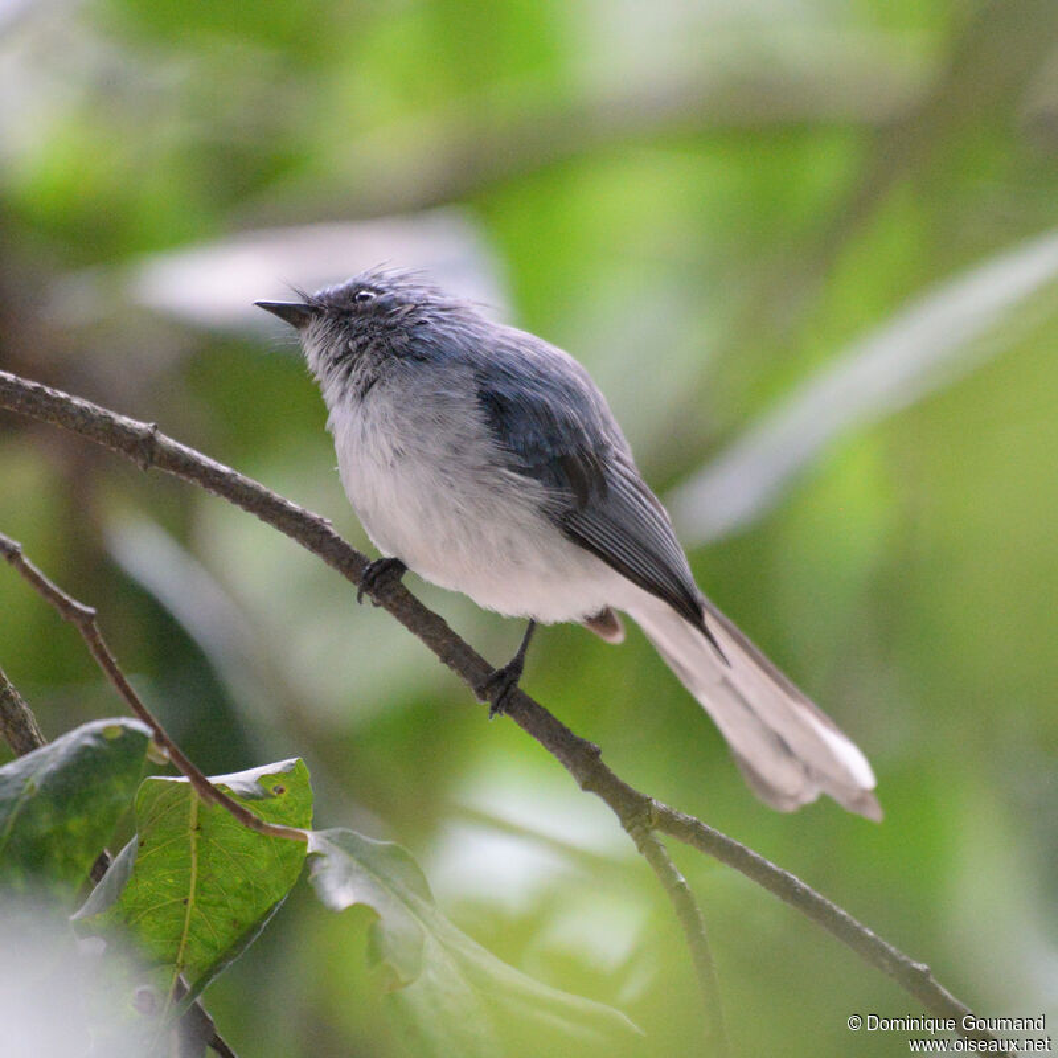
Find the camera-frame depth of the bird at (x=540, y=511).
Around 12.7 inches
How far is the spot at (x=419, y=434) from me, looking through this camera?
Around 12.6 inches
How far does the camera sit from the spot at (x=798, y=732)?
Around 13.3 inches
